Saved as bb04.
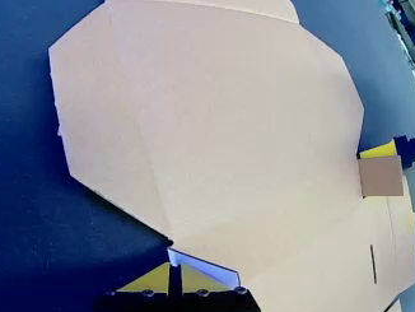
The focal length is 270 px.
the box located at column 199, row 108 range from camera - 14.3cm
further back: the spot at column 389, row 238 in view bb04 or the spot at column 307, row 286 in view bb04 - The spot at column 389, row 238 in view bb04
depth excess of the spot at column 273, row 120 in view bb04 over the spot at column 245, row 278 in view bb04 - 4.2cm
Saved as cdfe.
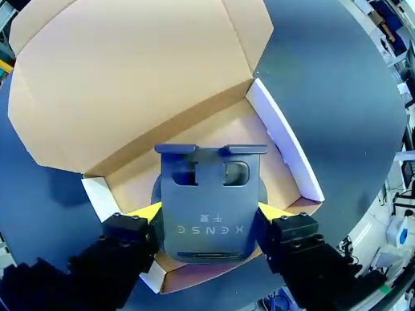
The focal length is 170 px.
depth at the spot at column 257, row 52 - 12.5cm
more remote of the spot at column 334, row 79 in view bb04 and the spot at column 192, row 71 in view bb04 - The spot at column 334, row 79 in view bb04
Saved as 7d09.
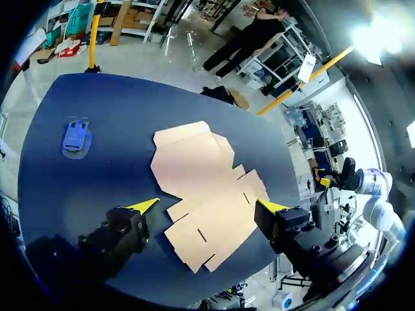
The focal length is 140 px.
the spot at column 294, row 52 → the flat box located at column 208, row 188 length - 360.1cm
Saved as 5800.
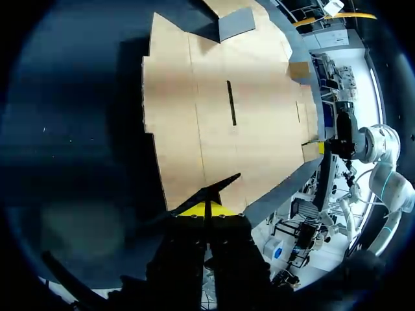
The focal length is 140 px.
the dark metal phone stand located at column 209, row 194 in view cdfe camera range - 9.8cm
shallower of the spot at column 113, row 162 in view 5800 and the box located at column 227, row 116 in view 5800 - The spot at column 113, row 162 in view 5800
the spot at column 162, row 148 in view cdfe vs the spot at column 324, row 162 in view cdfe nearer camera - The spot at column 162, row 148 in view cdfe
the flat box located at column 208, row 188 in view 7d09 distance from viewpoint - 35.3cm
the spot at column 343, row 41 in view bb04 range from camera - 27.8cm
